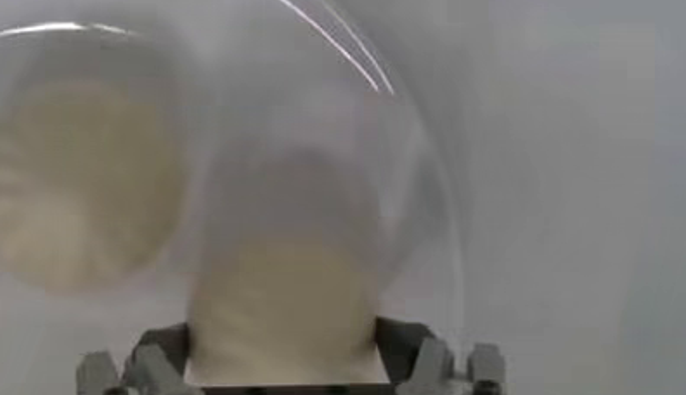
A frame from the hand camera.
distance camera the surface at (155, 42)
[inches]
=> 8.8
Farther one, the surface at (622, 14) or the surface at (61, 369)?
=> surface at (622, 14)
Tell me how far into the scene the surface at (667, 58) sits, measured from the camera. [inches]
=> 12.0
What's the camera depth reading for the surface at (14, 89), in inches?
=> 8.3
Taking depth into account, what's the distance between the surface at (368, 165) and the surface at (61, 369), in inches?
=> 6.1
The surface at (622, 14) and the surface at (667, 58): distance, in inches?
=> 1.3
